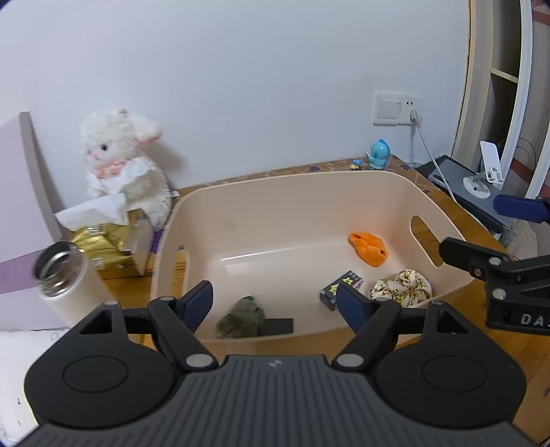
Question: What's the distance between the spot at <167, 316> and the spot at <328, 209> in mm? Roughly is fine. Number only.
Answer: 282

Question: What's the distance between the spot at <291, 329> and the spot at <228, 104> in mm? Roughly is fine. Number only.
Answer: 407

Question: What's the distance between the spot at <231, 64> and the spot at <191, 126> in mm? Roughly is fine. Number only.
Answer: 144

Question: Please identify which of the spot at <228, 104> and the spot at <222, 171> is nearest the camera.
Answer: spot at <228, 104>

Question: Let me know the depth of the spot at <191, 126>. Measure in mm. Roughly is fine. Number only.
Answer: 454

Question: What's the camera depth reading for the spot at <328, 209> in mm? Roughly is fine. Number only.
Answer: 337

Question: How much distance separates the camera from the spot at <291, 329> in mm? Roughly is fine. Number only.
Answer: 268

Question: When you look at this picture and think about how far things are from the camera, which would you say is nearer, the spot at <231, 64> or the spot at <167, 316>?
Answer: spot at <167, 316>

